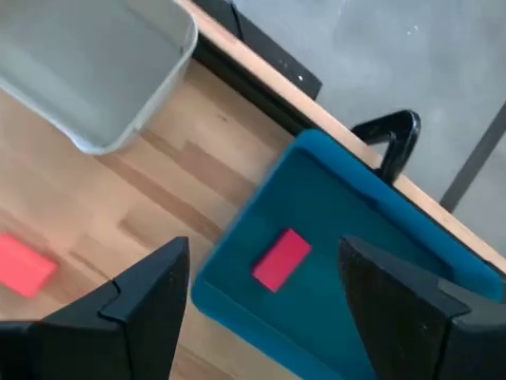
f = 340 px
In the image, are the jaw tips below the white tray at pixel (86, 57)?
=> Yes.
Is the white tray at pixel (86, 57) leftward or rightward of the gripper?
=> Pretty sure it's left.
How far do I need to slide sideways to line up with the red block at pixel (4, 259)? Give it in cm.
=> It's 21.6 centimeters left.
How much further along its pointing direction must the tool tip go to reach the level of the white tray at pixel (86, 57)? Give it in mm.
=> About 264 millimeters.
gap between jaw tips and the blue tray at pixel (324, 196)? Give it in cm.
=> That's about 27.6 centimeters.
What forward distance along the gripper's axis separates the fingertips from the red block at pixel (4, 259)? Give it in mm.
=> 163 millimeters forward.
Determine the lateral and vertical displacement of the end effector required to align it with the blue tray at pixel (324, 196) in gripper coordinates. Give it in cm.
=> You'd move 8.5 centimeters right and 8.1 centimeters down.
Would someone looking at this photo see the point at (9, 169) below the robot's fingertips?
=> No.
